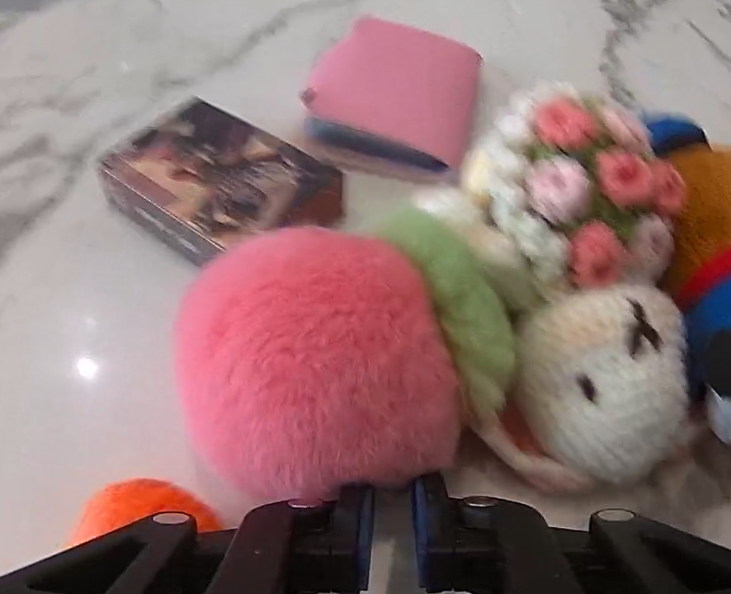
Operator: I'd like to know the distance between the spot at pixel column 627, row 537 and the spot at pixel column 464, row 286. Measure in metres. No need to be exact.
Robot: 0.08
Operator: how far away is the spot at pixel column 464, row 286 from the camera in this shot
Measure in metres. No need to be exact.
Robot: 0.15
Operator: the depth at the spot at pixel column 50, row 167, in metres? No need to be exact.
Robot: 0.27
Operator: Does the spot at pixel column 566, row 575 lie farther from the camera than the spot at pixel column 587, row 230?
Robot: No
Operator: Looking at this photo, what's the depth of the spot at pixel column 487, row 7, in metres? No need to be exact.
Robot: 0.39
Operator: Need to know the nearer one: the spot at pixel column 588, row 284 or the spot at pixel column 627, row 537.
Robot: spot at pixel column 627, row 537
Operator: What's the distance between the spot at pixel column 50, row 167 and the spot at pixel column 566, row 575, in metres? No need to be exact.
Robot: 0.28
